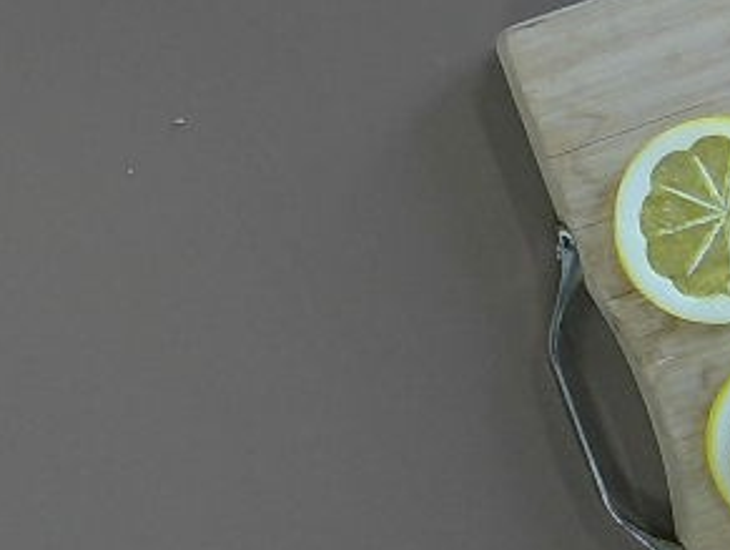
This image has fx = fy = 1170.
Q: What distance separates the point at (513, 503) from the camera (cm)? Answer in JSON.
A: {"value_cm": 37.0}
Q: How far into the scene is the point at (370, 538), counting from the camera (cm)? Answer in JSON.
A: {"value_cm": 36.9}
Q: Along the viewing direction, how far away is the point at (440, 217) (cm)? Answer in JSON.
A: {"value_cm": 36.4}
Q: The point at (477, 139) is how far from the camera (cm)? Answer in JSON.
A: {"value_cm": 36.3}
Q: Looking at this photo, what's the depth of the point at (560, 61) (cm)? Answer in JSON.
A: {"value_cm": 34.5}
Q: What's the range from the camera to the point at (189, 526) (cm)? Answer in JSON.
A: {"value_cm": 36.6}
Q: What distance separates the point at (96, 410) from the camera (cm)? Answer in JSON.
A: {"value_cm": 36.3}
